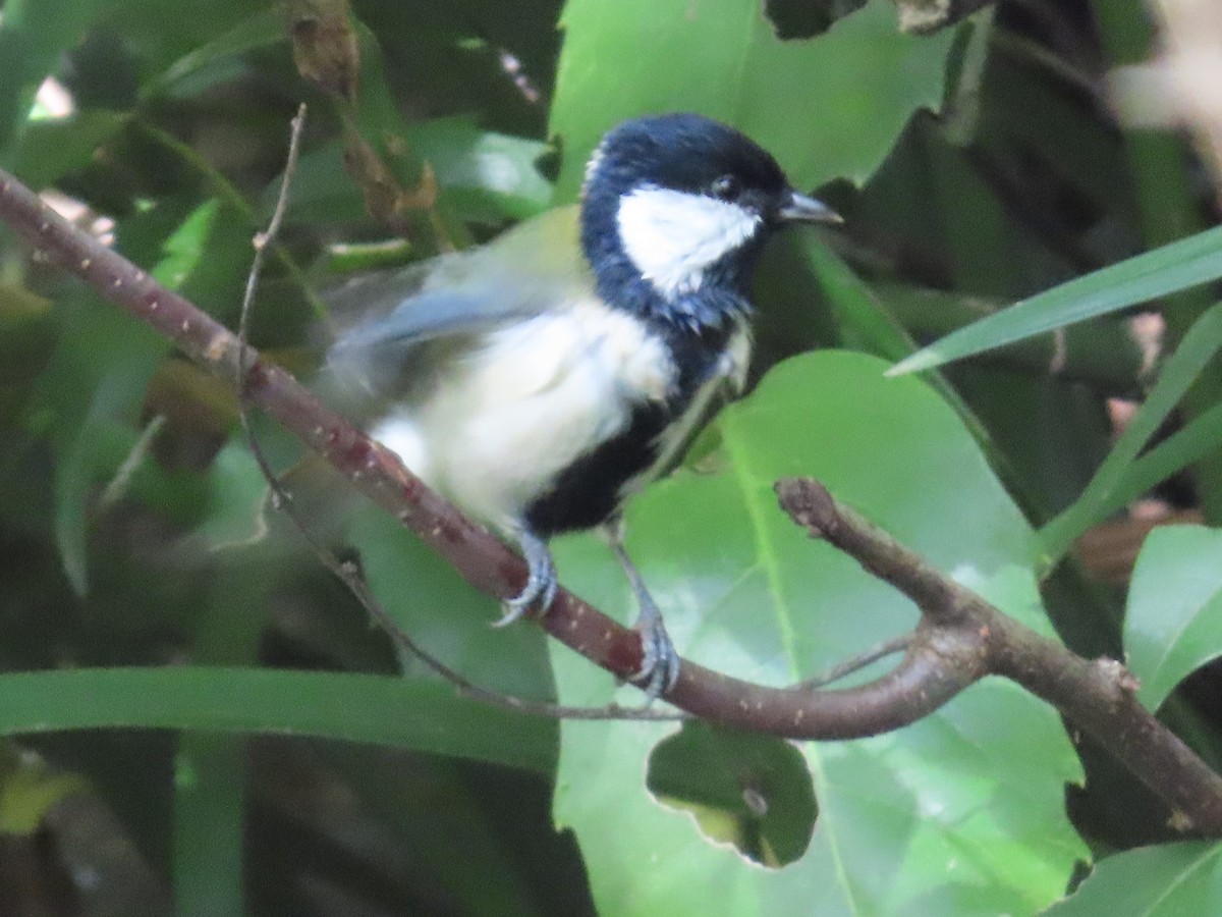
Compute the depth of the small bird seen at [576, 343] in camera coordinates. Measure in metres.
Approximately 0.315 metres.
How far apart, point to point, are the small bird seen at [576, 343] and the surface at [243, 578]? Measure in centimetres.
approx 8.6 centimetres
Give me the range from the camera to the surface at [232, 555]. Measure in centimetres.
Approximately 37.0 centimetres.
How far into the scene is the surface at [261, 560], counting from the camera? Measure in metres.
Maybe 0.370 metres.
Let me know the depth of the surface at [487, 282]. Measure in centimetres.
32.5 centimetres, roughly.
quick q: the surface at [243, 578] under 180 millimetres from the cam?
No
